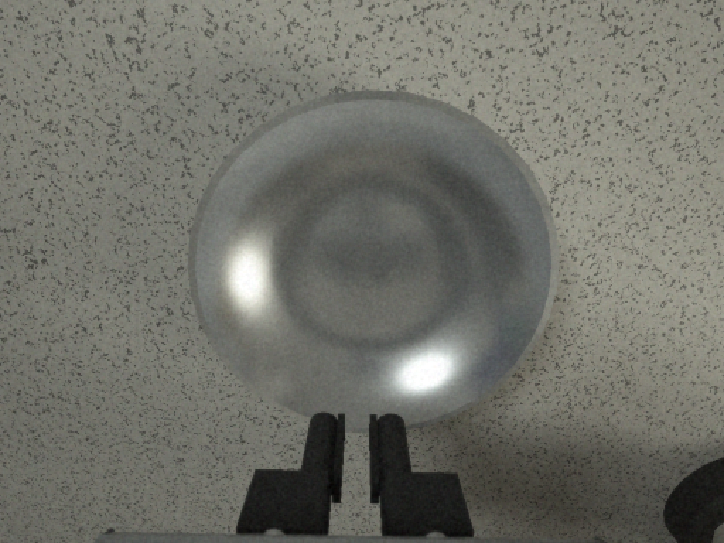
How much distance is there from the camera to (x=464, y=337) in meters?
0.177

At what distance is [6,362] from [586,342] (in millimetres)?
320

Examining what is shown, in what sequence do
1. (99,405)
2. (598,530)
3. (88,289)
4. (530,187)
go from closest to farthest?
(530,187), (88,289), (99,405), (598,530)

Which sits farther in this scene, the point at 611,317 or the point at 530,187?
the point at 611,317

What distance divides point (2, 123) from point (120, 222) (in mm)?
61

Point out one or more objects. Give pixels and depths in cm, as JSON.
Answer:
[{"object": "bowl", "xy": [374, 259], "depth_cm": 17.3}]

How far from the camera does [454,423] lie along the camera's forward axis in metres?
0.214

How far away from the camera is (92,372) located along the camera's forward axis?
0.205 meters

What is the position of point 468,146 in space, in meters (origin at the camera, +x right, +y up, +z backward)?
(0.040, 0.047, -0.135)

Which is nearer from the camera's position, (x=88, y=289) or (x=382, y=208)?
(x=382, y=208)

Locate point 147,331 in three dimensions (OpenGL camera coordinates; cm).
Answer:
(-11.5, -3.2, -19.5)

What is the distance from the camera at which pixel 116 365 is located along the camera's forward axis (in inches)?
8.00

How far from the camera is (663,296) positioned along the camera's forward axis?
18.2 centimetres

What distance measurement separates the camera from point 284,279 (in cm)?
17.7

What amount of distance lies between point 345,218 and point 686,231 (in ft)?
0.525

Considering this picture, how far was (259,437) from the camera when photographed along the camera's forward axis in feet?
0.725

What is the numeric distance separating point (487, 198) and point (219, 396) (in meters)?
0.179

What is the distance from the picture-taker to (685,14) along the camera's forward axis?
139 millimetres
